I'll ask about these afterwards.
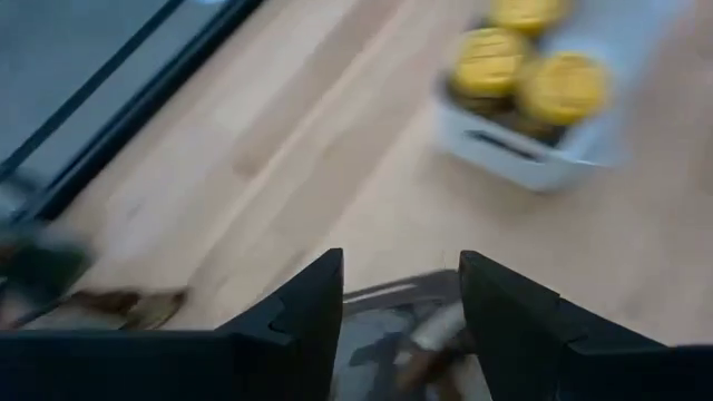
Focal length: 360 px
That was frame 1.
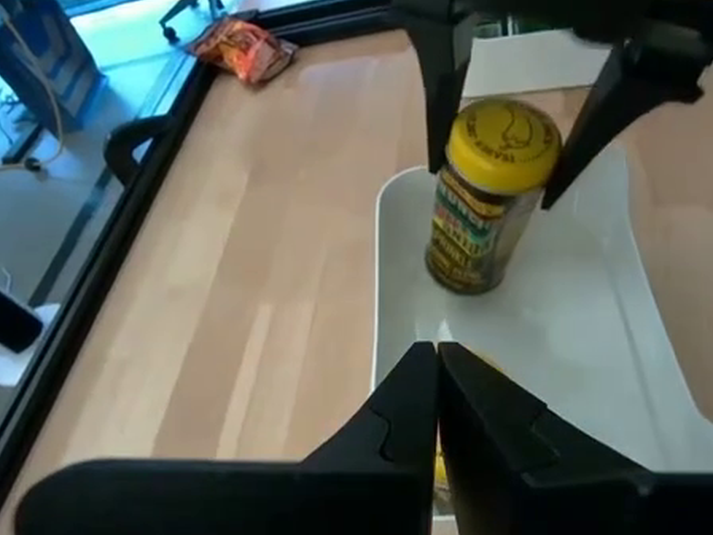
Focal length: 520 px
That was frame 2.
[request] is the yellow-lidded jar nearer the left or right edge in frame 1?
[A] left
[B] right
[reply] [B] right
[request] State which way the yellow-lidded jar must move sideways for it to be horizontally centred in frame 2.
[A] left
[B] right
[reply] [A] left
